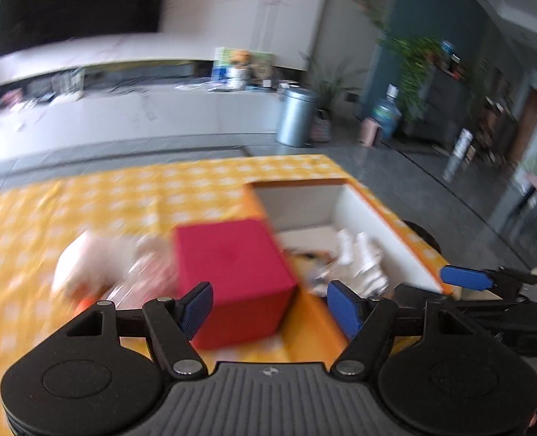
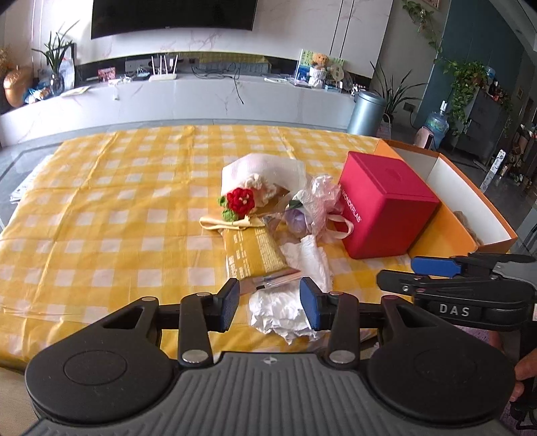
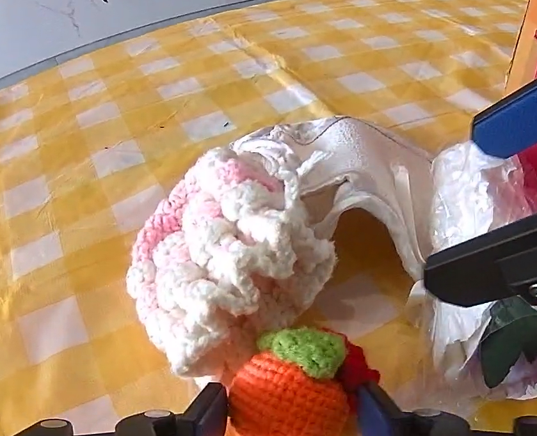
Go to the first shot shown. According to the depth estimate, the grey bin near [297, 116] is 176 cm from the camera.
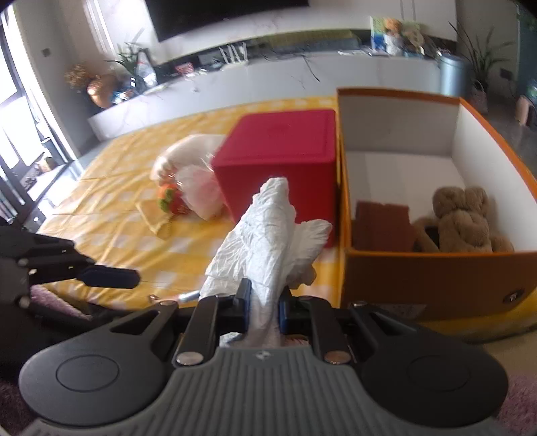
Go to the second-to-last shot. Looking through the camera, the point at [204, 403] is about 13 cm away.
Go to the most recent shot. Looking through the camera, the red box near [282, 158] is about 21 cm away.
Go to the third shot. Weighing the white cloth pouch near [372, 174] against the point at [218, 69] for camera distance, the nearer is the white cloth pouch near [372, 174].
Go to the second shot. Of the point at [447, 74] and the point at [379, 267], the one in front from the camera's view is the point at [379, 267].
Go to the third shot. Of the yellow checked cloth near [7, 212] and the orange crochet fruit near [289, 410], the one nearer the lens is the orange crochet fruit.
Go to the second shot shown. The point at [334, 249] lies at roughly 36 cm from the camera.
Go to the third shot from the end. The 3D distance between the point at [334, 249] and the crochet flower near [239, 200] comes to 16 cm.
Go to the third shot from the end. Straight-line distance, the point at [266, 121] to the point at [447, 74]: 215 cm.
